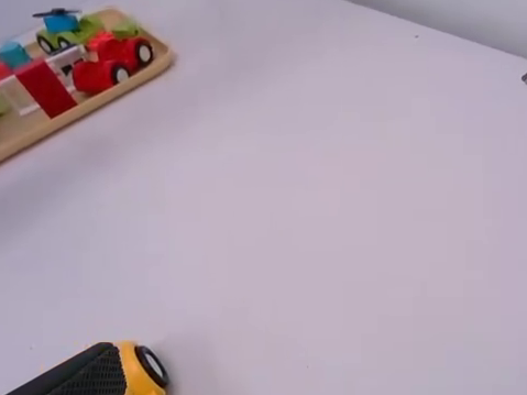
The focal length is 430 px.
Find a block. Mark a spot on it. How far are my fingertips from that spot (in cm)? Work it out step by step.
Where the fingertips would meet: at (329, 364), depth ≈ 9.5 cm
Block: at (36, 77), depth ≈ 42.9 cm
Forward = object depth - fingertip depth = 42.9 - 9.5 = 33.4 cm
Right of the fingertips ≈ -29.1 cm
Down from the fingertips ≈ -16.4 cm
Straight-line distance = sqrt(forward^2 + right^2 + down^2) = sqrt(33.4^2 + (-29.1)^2 + (-16.4)^2) = 47.2 cm
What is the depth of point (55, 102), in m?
0.450
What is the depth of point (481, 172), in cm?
29.9
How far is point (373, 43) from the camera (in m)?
0.445
